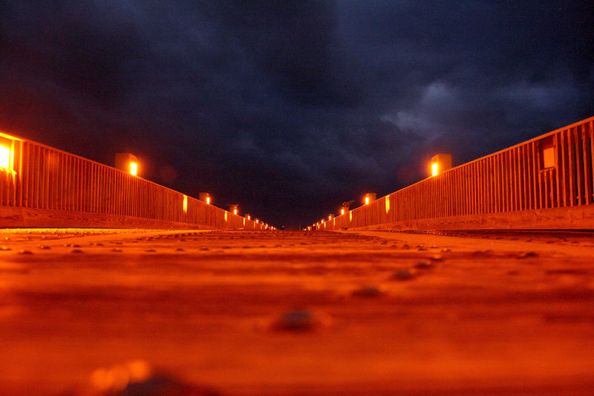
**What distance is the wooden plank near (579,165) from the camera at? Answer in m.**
Approx. 3.92 m.

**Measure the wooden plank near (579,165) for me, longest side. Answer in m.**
Approx. 0.85 m.

